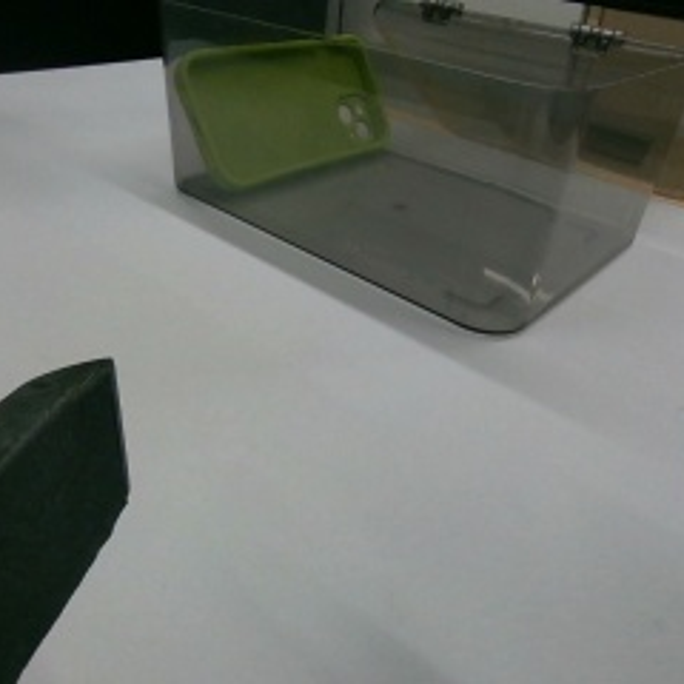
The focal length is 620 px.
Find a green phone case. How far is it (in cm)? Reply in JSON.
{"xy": [280, 98], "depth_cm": 27.0}
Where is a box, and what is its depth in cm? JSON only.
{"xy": [440, 141], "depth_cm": 22.7}
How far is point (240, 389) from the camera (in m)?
0.216
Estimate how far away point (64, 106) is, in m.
0.473
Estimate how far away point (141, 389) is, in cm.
21.2
